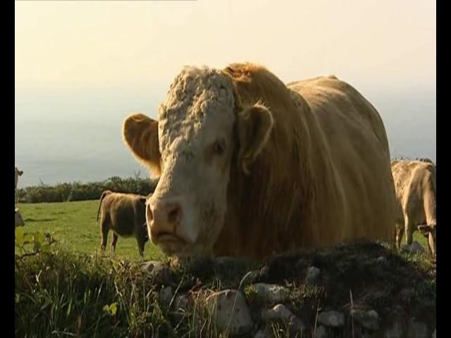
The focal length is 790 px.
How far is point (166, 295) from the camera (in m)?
4.836
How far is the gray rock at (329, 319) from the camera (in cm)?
456.6
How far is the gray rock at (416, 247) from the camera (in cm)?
651.0
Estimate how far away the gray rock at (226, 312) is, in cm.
464.5
